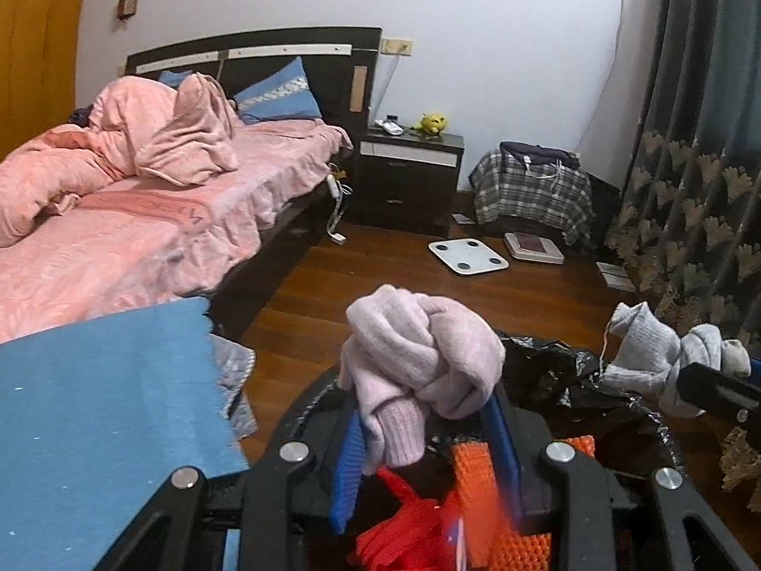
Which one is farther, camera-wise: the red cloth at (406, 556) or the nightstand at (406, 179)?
Looking at the red cloth at (406, 556) and the nightstand at (406, 179), the one further back is the nightstand.
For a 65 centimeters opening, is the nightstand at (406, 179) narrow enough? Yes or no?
Yes.
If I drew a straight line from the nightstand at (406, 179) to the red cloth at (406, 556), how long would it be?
distance from the nightstand at (406, 179) to the red cloth at (406, 556) is roughly 162.4 centimeters
